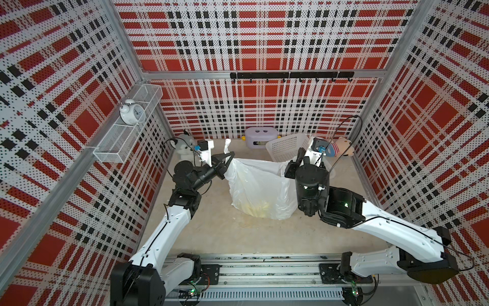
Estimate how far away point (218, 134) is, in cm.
126.3
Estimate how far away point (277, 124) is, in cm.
121.2
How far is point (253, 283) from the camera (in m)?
0.741
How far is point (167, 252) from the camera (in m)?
0.470
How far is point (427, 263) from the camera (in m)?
0.409
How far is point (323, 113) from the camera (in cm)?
114.1
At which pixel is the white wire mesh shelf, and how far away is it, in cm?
(116, 144), 70.0 cm
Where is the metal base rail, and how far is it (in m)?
(262, 279), 0.743 m
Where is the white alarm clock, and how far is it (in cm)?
(132, 113), 70.8 cm
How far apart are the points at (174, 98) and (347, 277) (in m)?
1.132
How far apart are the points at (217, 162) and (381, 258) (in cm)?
56.9
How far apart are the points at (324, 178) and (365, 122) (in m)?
0.937
